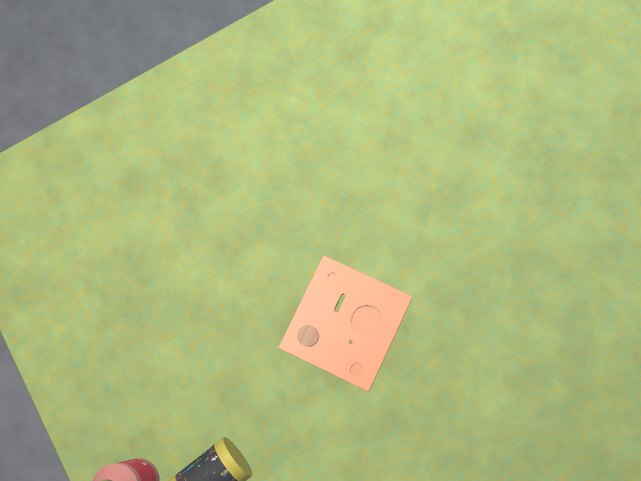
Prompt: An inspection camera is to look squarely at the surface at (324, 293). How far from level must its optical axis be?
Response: 90 degrees

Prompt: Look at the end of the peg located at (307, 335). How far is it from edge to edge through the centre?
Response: 3 centimeters

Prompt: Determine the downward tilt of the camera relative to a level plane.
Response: 77 degrees

